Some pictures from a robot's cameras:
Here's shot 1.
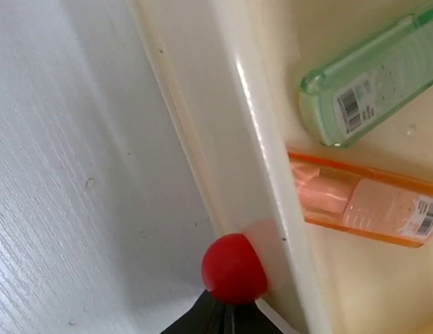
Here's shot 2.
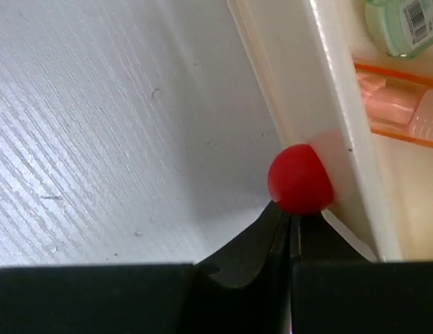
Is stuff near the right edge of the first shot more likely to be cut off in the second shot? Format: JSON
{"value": "yes"}
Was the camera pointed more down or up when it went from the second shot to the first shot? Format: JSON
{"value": "up"}
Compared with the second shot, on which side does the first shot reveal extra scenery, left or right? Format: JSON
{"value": "right"}
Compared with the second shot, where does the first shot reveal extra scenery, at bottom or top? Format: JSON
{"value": "top"}
